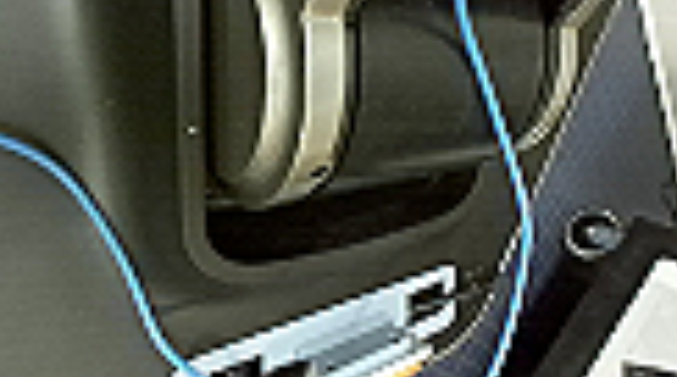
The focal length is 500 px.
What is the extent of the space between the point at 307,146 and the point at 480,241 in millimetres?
254

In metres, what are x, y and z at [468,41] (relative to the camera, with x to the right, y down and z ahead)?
(0.053, -0.059, 0.197)

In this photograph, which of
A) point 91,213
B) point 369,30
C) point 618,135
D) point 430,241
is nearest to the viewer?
point 369,30

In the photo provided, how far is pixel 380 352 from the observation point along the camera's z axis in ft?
1.025

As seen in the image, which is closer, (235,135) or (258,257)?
(235,135)

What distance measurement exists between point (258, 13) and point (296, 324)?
194 millimetres

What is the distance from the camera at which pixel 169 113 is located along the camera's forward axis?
0.681 ft

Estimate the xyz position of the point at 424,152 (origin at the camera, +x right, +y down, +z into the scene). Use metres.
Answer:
(0.038, -0.016, 0.218)

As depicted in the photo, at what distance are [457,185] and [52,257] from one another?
24.0 centimetres

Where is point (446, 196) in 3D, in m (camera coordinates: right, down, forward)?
(0.075, 0.006, 0.339)

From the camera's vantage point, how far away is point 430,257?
364mm

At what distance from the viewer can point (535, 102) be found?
24.2 centimetres

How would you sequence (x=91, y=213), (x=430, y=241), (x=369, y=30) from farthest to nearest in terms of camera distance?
(x=430, y=241) → (x=91, y=213) → (x=369, y=30)

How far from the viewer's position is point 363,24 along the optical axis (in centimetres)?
17.4

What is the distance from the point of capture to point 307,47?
165 mm

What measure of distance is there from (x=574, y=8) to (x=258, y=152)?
16.6cm

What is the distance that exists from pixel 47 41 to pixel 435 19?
0.500 feet

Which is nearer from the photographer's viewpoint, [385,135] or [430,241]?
[385,135]

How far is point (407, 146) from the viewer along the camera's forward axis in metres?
0.208

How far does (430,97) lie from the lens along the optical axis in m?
0.198

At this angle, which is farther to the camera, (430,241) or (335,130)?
(430,241)

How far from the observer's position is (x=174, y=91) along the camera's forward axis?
0.666 feet

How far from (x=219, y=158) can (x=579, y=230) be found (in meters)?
1.204
